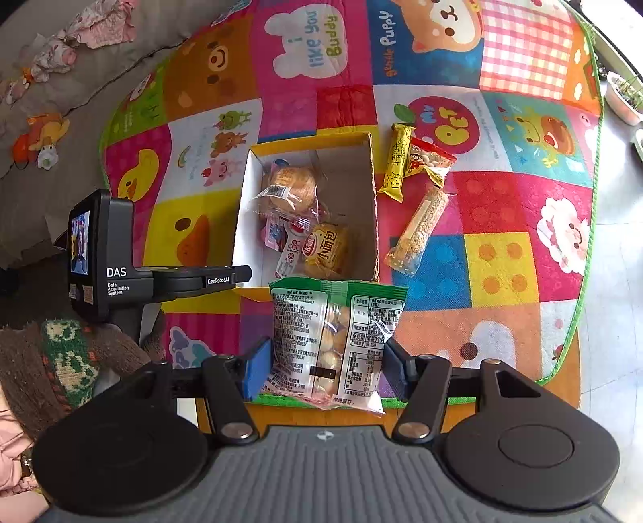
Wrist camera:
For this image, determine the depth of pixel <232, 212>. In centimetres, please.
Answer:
42.7 cm
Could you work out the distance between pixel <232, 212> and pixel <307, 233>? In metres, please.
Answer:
0.142 m
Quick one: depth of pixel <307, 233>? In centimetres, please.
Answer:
35.8 cm
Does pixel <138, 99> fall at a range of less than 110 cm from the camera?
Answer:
yes
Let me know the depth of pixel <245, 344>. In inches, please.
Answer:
14.6 in
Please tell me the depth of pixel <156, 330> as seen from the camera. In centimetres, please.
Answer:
22.7 cm
